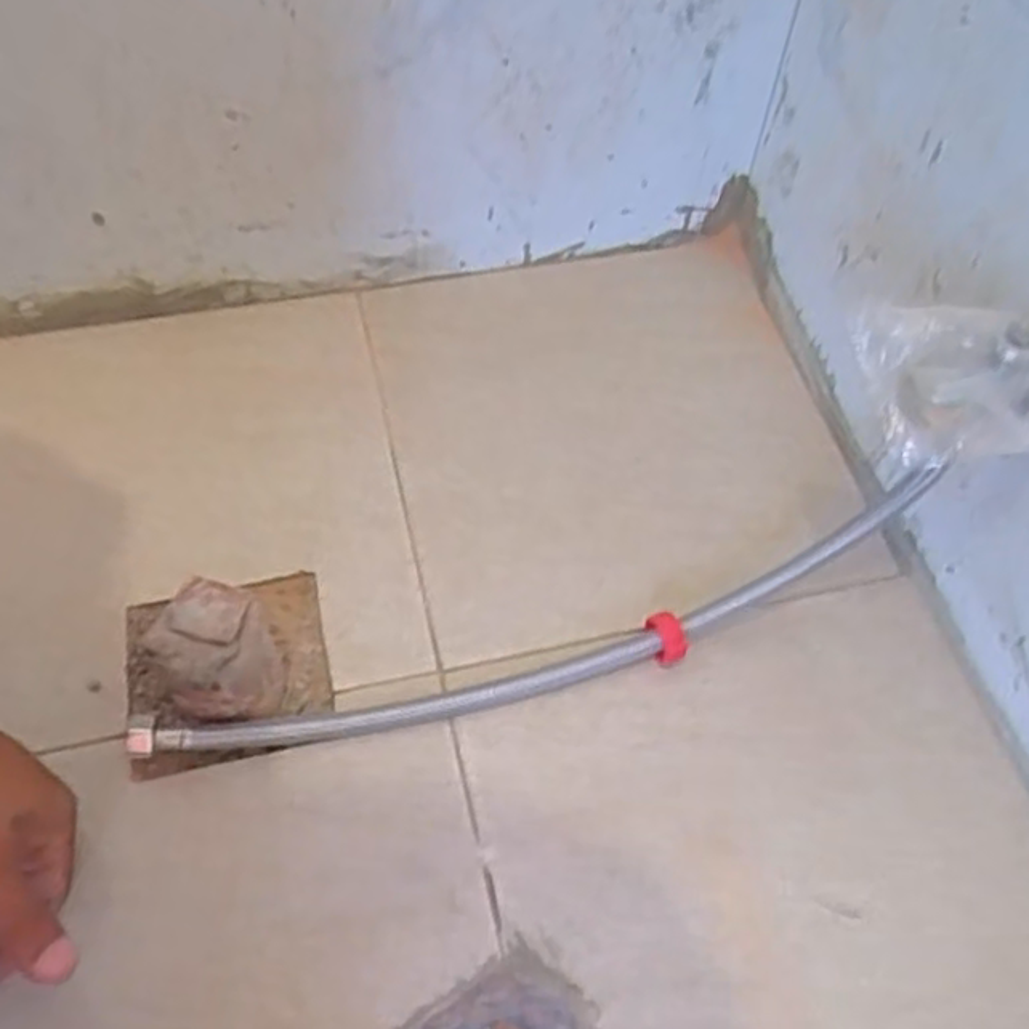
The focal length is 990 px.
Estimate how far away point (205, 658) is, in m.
0.488
